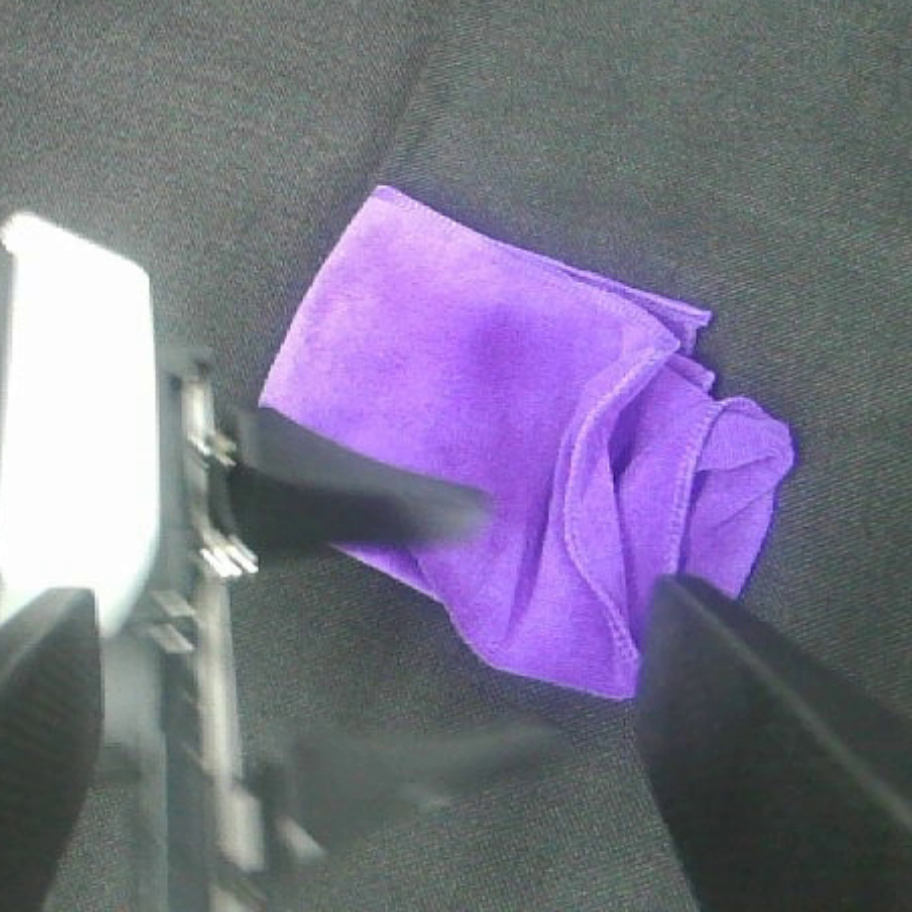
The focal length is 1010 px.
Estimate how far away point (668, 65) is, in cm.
41.2
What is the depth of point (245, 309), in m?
0.424
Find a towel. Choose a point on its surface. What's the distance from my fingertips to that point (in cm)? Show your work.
Where the fingertips would meet: at (365, 655), depth: about 12.0 cm
Towel: at (477, 362), depth: about 37.7 cm
Ahead = object depth - fingertip depth = 37.7 - 12.0 = 25.7 cm
Right of the fingertips: about 4.2 cm
Down from the fingertips: about -4.3 cm
Straight-line distance = sqrt(ahead^2 + right^2 + down^2) = sqrt(25.7^2 + 4.2^2 + (-4.3)^2) = 26.4 cm
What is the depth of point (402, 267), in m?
0.394
